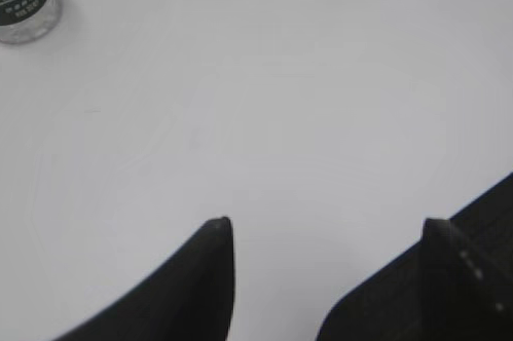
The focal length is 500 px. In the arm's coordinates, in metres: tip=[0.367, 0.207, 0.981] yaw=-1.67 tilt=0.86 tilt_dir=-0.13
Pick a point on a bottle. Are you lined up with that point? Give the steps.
Bottle: pixel (23, 9)
Spot straight below the gripper: (304, 337)
Error right in the image ≈ -0.212 m
Error up in the image ≈ 0.218 m
Image right, in the arm's axes = (cos(yaw), sin(yaw)) = (cos(-1.67), sin(-1.67)) = (-0.099, -0.995)
Image up, in the arm's axes = (-sin(yaw), cos(yaw)) = (0.995, -0.099)
Move = error right × image right + error up × image up = -0.212 × (-0.099, -0.995) + 0.218 × (0.995, -0.099) = (0.238, 0.189) m
New position = tip + move = (0.367, 0.207) + (0.238, 0.189) = (0.605, 0.396) m
Distance to move = √(0.238² + 0.189²) = 0.304 m
Lined up (within 0.02 m)? 0.304 ≥ 0.02, so no
